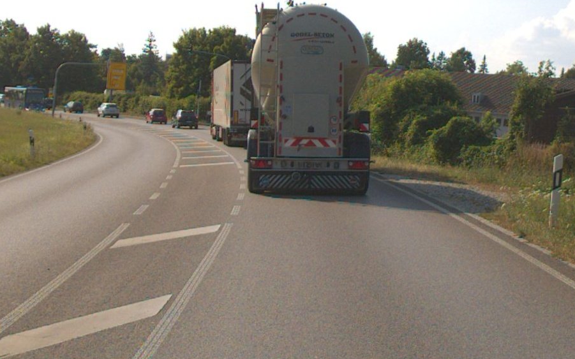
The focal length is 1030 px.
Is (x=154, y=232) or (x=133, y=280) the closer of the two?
(x=133, y=280)

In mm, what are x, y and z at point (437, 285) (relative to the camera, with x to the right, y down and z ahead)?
(1423, 962, 9762)

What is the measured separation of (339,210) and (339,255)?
5.89m

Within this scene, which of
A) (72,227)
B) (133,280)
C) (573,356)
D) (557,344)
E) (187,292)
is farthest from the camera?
(72,227)

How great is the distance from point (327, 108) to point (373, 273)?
10.6 meters

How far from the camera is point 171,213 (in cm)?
1688

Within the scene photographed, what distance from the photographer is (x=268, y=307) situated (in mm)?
8505

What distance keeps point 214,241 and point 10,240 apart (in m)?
2.55

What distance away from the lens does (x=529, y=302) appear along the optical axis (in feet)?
29.0

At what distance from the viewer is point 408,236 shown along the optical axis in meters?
13.8

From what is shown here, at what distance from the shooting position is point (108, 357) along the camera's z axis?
676 cm

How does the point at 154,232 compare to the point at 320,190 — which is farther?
the point at 320,190

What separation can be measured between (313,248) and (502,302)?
4.05 meters

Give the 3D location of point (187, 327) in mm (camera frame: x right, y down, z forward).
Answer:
(-724, 1028, 7711)

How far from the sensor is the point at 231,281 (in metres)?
9.84

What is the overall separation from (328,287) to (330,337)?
86.2 inches

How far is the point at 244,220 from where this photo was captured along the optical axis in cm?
1579

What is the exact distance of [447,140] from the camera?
35.2 m

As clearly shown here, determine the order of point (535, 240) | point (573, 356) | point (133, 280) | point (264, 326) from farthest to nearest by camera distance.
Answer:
point (535, 240) → point (133, 280) → point (264, 326) → point (573, 356)

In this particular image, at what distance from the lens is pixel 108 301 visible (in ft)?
29.3

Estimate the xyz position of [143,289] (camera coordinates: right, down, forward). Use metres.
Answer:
(-1.29, 0.94, 9.53)

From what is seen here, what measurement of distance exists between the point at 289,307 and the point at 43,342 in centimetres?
217
